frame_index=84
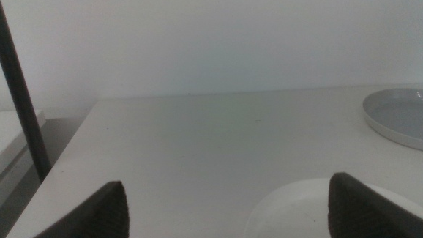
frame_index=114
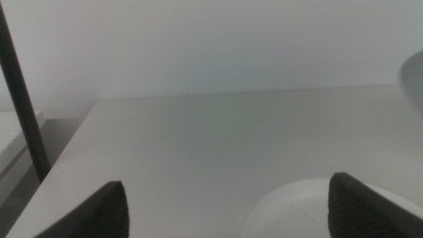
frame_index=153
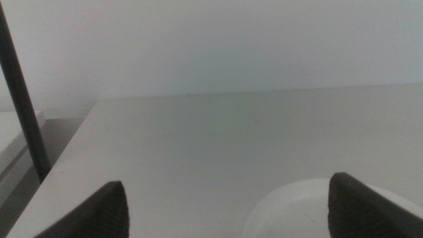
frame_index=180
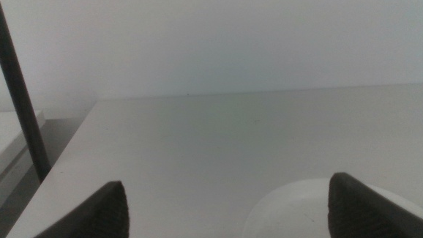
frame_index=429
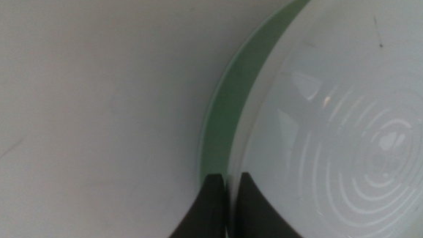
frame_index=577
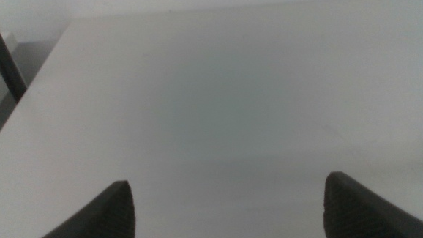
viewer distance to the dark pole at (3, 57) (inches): 15.9
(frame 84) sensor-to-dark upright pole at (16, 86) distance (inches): 15.7
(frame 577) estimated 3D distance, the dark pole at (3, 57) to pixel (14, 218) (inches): 8.8
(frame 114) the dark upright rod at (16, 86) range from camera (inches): 15.8
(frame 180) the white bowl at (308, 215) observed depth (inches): 13.4
